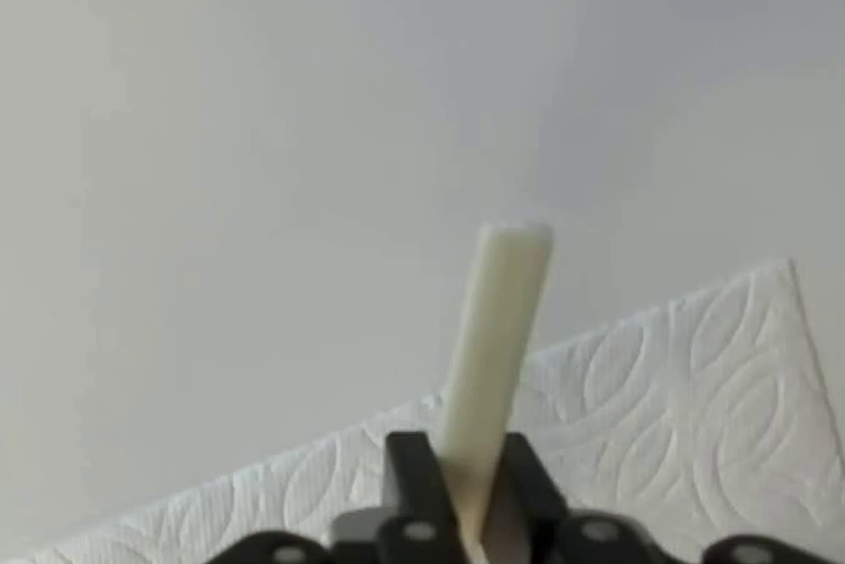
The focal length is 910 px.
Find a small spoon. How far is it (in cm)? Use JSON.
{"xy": [498, 335], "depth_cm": 14.6}
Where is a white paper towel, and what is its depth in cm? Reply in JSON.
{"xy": [678, 435], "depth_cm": 22.5}
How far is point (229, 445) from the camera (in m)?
0.219
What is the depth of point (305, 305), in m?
0.213
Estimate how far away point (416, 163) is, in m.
0.207
